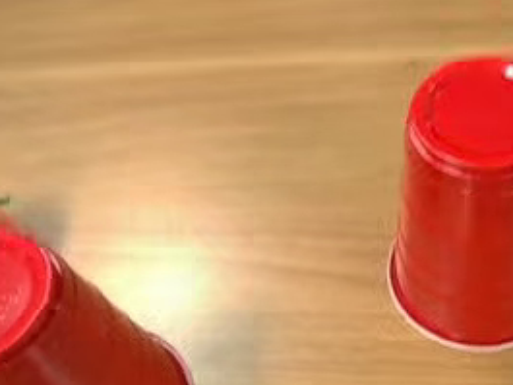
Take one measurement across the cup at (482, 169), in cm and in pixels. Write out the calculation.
Physical span ≈ 13.6 cm
Edges: (482, 59), (482, 349)
Apparent span = 349 − 59 = 290 px
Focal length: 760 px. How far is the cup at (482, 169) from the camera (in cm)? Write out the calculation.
Distance = focal length × physical span ÷ apparent span = 760 × 13.6 ÷ 290 = 35.6 cm
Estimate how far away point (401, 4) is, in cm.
50.5
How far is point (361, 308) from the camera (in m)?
0.386
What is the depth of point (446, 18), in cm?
49.4
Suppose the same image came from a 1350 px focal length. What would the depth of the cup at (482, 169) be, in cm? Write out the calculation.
Distance = focal length × physical span ÷ apparent span = 1350 × 13.6 ÷ 290 = 63.3 cm
